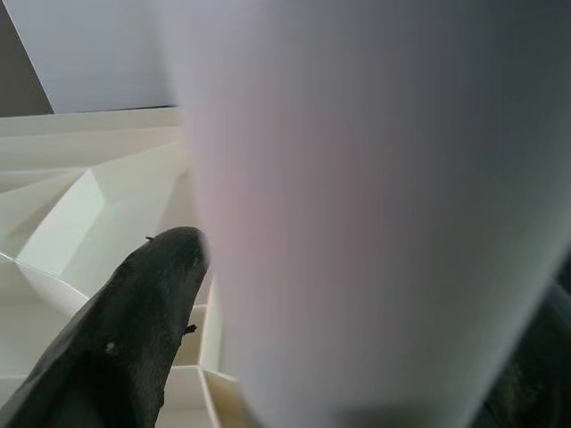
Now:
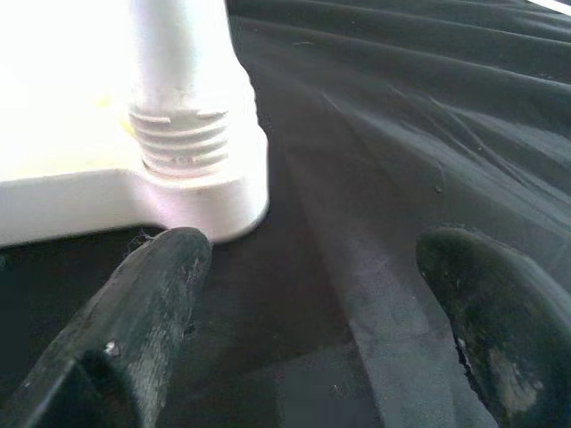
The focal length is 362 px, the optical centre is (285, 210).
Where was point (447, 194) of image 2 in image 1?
out of view
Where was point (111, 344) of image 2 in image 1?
on the gripper
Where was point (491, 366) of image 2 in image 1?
on the gripper
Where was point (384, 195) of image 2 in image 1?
out of view
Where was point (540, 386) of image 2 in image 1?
on the gripper
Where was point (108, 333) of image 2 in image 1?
on the gripper
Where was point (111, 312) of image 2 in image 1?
on the gripper
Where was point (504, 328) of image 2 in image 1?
on the gripper
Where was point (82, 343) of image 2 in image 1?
on the gripper
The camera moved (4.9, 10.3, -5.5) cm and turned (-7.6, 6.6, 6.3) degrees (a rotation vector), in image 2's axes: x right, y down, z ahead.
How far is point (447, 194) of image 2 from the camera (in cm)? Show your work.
In image 1: out of view, so can't triangulate
Depth by eye ~ 20.4 cm
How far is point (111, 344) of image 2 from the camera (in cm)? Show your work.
In image 1: it moves with the camera, so can't triangulate
Depth by eye ~ 5.7 cm
